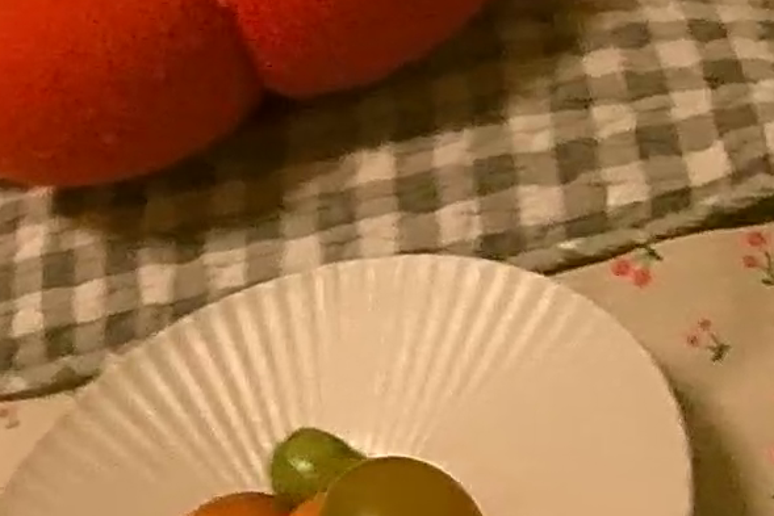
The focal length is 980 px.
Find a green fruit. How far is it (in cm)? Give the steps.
Location: (302, 456)
Edges: (274, 491), (335, 438)
Span in the image = √((335 - 274)² + (491 - 438)²) = 81 px
Physical span ≈ 2.4 cm
Depth = focal length × physical span / span in the image = 980 × 2.4 / 81 = 29.0 cm
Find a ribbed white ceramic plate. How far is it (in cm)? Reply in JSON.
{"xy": [492, 373], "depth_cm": 29.0}
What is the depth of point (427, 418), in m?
0.30
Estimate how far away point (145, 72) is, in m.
0.34
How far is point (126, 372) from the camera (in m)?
0.33
